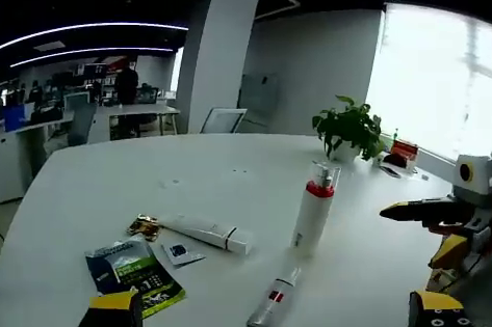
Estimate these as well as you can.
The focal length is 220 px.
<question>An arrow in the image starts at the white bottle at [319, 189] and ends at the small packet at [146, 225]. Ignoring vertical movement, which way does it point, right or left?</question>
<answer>left</answer>
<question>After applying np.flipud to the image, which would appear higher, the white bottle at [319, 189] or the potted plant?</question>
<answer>the white bottle</answer>
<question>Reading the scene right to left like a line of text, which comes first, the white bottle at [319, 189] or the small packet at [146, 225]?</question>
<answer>the white bottle</answer>
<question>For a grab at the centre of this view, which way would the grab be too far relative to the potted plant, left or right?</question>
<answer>left</answer>
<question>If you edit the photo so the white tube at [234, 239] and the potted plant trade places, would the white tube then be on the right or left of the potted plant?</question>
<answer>right</answer>
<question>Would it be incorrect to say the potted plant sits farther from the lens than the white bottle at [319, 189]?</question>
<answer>no</answer>
